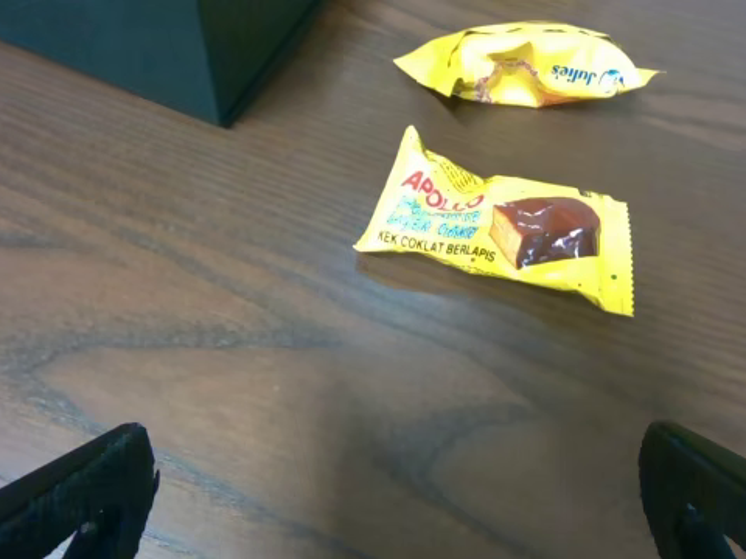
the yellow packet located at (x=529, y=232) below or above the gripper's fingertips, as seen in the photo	above
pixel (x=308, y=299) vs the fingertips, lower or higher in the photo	higher
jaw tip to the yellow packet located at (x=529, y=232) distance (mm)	125
